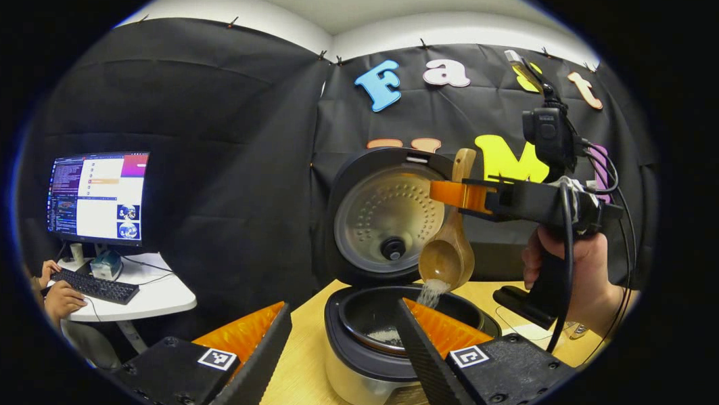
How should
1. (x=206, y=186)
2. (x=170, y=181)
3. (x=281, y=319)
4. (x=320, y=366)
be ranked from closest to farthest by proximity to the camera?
(x=281, y=319) < (x=320, y=366) < (x=170, y=181) < (x=206, y=186)

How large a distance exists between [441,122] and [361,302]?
2.656 ft

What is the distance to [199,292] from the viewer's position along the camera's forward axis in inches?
24.57

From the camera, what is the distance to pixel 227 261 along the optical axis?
72.2cm

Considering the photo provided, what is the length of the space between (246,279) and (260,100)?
0.886 m

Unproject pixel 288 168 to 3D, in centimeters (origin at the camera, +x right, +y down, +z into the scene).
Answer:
(-31.5, -17.7, 91.1)

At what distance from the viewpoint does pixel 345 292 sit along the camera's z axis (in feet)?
0.971

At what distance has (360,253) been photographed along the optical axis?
31.7 cm

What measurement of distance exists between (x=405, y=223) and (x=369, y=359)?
221 millimetres

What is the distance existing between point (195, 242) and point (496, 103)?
1353mm

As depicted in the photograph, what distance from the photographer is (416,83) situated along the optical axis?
32.84 inches

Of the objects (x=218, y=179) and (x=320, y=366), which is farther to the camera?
(x=218, y=179)

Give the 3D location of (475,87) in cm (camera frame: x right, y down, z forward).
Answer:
(50.0, -56.4, 69.5)

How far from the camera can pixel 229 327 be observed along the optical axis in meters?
0.084

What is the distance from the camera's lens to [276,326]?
98 millimetres

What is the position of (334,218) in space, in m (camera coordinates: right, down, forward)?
(-0.033, 0.024, 0.278)

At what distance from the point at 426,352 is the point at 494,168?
0.789 metres

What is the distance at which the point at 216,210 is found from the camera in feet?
2.320

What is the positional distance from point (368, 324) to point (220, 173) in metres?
0.789

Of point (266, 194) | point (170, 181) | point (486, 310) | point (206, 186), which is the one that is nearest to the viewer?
point (486, 310)

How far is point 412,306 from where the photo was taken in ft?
0.419

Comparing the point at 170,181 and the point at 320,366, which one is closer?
the point at 320,366

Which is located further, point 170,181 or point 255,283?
point 255,283
